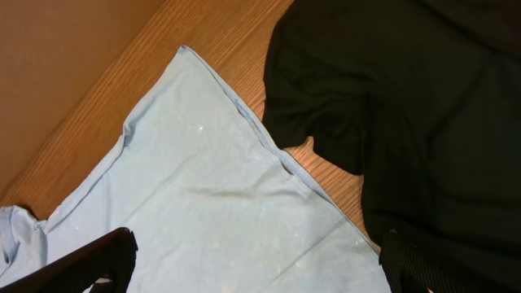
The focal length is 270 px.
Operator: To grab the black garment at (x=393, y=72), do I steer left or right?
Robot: right
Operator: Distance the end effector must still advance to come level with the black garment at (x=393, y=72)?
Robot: 29.1 centimeters
